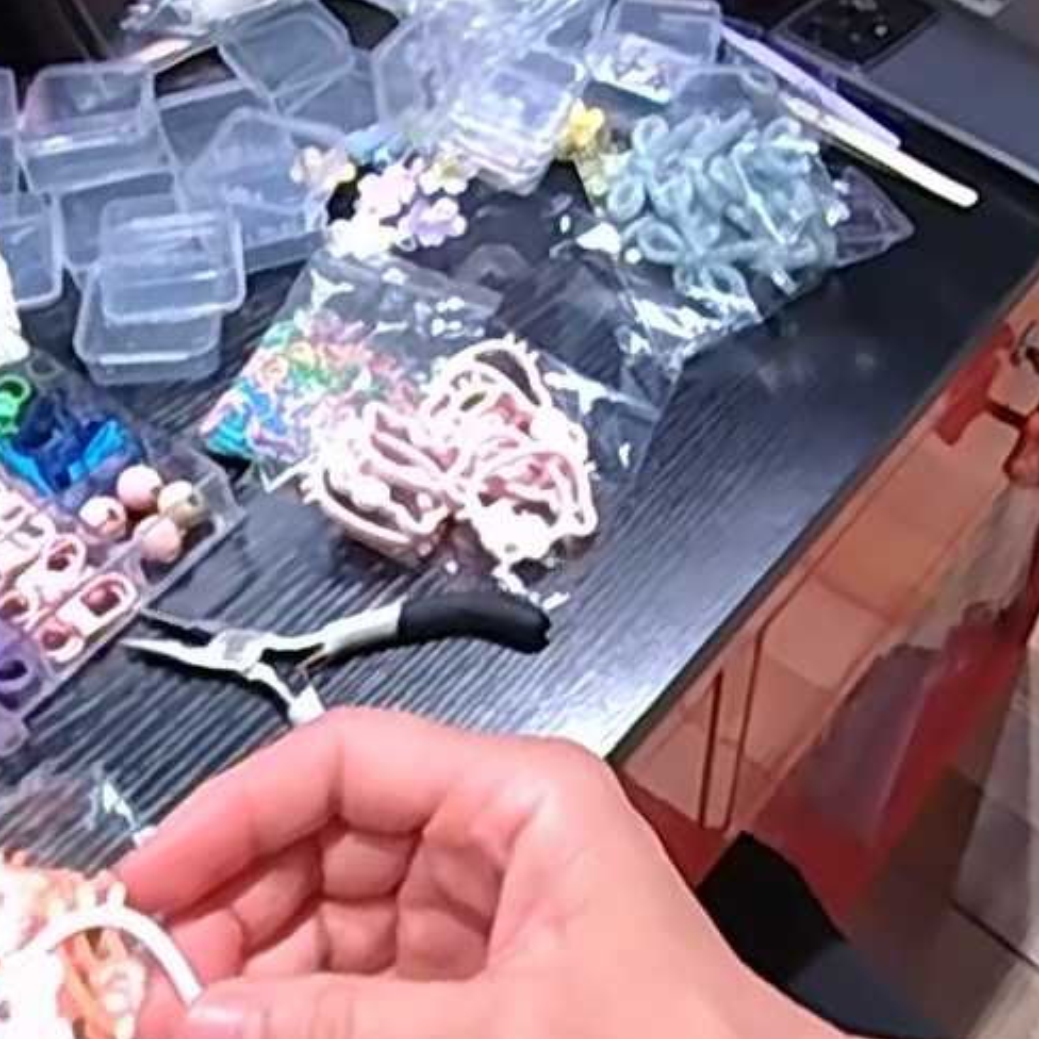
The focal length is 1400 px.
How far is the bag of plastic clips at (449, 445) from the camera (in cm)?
43.1
